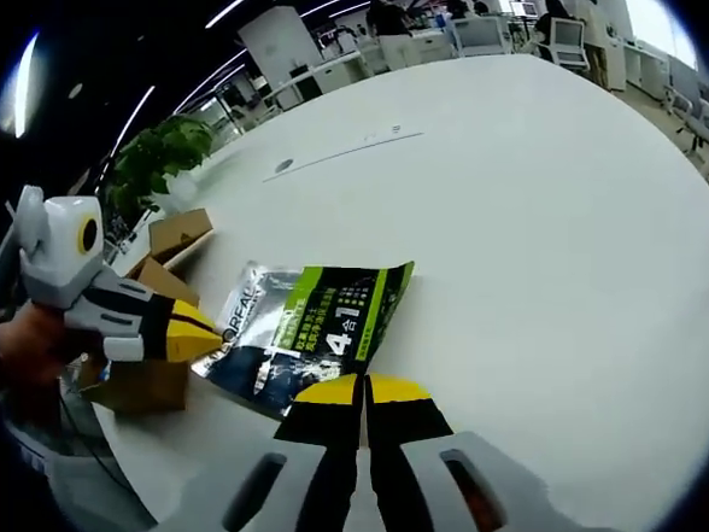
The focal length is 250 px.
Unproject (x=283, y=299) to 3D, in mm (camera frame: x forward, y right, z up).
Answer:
(188, -54, -26)

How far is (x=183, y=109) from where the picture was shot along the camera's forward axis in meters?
4.103

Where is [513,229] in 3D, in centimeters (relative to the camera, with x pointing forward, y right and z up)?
(16.8, 12.2, 2.8)

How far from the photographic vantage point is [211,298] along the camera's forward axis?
27.6cm

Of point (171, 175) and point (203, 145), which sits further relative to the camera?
point (203, 145)

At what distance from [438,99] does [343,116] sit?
215 millimetres

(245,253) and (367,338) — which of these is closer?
(367,338)

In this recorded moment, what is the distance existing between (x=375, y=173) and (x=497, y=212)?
6.11 inches

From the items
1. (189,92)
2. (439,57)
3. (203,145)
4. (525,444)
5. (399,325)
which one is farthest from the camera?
(189,92)

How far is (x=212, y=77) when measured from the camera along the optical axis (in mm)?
3875

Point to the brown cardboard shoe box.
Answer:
[144,390]

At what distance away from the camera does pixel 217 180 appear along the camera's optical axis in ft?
2.051

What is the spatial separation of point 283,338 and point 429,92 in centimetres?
51.6

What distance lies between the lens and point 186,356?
14.8 cm

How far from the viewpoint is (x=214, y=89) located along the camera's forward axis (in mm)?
4093

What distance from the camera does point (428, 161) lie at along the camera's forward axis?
10.35 inches

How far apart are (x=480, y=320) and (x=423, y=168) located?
0.183m

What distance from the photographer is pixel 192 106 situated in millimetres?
4160
